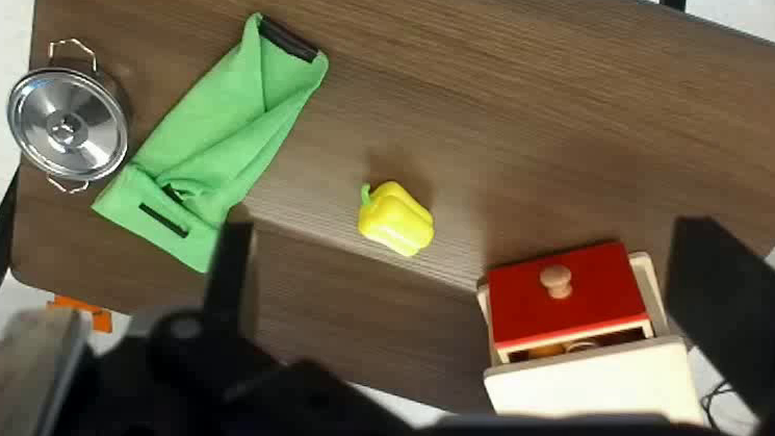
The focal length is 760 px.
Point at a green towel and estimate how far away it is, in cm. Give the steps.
Pixel: (212, 132)
Edges: (171, 109), (267, 168)
Size in pixels = sqrt((267 - 171)^2 + (168 - 109)^2) = 113 px
True size: about 9.2 cm
Distance from the camera = focal length * true size / size in pixels = 760 * 9.2 / 113 = 61.9 cm
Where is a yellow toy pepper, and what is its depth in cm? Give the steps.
Pixel: (395, 221)
Edges: (361, 201), (434, 234)
Size in pixels = sqrt((434 - 361)^2 + (234 - 201)^2) = 80 px
True size: about 6.7 cm
Distance from the camera = focal length * true size / size in pixels = 760 * 6.7 / 80 = 63.6 cm
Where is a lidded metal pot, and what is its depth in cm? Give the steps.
Pixel: (69, 127)
Edges: (28, 72), (120, 164)
Size in pixels = sqrt((120 - 28)^2 + (164 - 72)^2) = 130 px
True size: about 10.0 cm
Distance from the camera = focal length * true size / size in pixels = 760 * 10.0 / 130 = 58.5 cm
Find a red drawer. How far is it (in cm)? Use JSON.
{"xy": [566, 292], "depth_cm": 62.1}
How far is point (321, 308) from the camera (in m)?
0.726
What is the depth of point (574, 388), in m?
0.612
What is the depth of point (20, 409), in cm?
9.4
